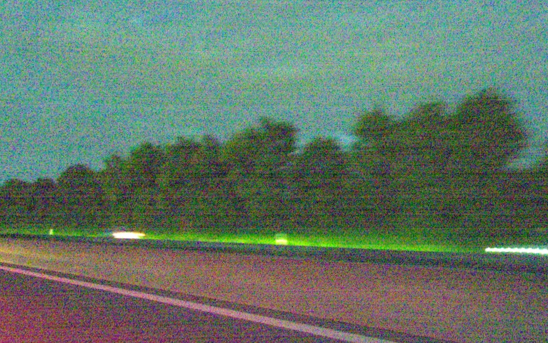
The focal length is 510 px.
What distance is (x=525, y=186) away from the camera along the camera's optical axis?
29.3m

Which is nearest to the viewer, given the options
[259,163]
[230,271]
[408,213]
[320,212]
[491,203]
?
[230,271]

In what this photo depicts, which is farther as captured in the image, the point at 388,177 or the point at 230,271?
the point at 388,177

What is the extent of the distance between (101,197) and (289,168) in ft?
129

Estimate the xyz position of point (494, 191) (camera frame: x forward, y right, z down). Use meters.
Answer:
(29.50, 13.32, 1.15)

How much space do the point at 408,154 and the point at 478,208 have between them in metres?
6.28

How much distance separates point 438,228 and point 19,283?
26.1 meters

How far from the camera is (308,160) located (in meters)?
42.6

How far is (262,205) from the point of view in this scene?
4672cm

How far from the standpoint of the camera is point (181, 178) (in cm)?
6047

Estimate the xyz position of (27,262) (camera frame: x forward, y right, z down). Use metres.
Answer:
(17.26, -7.63, 2.81)

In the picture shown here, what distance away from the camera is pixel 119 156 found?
254 feet

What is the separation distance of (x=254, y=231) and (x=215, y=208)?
7009 millimetres

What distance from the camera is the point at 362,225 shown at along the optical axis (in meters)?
37.8

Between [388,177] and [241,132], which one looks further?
[241,132]

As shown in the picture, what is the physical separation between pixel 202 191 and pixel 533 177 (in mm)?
34896

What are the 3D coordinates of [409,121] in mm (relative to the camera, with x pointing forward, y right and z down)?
(35743, 9634, -3454)

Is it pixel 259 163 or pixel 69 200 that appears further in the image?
pixel 69 200

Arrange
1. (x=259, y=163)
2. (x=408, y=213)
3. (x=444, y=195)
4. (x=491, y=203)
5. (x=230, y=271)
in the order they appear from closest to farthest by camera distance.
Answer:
(x=230, y=271), (x=491, y=203), (x=444, y=195), (x=408, y=213), (x=259, y=163)

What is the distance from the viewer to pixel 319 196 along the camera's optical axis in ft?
136

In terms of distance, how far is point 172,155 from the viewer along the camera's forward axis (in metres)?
60.2

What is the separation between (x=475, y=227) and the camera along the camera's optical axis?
30.7 meters

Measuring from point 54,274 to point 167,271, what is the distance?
5169mm
